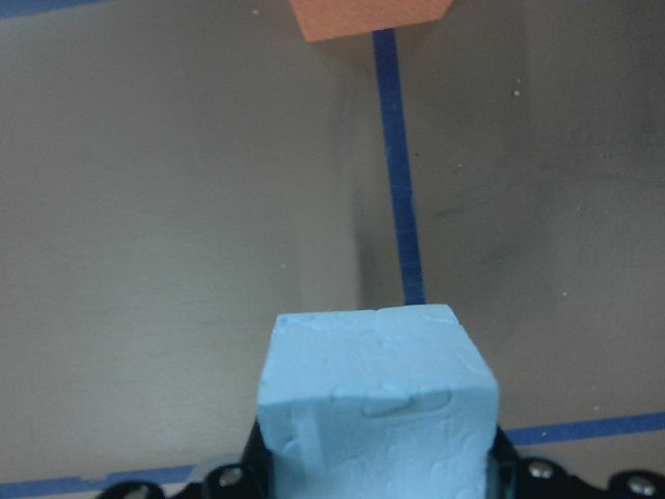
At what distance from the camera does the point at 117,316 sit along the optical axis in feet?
0.786

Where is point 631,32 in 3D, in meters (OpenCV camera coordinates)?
(0.128, -0.093, 0.207)

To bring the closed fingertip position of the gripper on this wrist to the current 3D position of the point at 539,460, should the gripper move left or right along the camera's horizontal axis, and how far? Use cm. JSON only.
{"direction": "right", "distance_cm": 3.6}

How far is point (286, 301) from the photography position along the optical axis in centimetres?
23.5

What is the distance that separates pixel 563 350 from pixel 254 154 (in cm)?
17.5

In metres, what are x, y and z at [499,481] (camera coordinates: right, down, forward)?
(0.036, 0.051, 0.106)

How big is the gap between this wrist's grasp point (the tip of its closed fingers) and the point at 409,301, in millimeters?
83

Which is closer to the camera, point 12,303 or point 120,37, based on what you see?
point 120,37

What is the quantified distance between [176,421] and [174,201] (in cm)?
11.3

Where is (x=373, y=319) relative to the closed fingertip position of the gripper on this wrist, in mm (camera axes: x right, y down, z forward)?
(1, -35, -4)

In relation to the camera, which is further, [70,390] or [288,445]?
[70,390]

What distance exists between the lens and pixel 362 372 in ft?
0.415

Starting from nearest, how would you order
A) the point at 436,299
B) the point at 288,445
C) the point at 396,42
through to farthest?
the point at 288,445
the point at 396,42
the point at 436,299

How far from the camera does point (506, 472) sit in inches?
4.21

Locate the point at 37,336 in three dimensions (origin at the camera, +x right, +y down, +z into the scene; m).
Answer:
(-0.150, 0.044, 0.243)

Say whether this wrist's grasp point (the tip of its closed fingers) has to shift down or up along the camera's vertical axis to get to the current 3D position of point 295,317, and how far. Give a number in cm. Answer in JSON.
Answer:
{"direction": "up", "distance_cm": 3.5}

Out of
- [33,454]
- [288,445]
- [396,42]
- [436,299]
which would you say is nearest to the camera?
[288,445]

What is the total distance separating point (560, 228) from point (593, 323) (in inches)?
1.98

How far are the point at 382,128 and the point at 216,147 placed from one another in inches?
3.01

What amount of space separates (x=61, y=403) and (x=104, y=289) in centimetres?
6.8

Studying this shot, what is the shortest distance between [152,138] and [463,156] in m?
0.143

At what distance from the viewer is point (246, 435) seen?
0.249 metres

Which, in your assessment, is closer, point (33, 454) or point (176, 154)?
point (176, 154)

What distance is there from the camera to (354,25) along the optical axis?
0.646 ft

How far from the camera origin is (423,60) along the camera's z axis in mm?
212

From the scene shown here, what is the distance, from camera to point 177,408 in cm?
24.7

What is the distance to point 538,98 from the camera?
0.700 feet
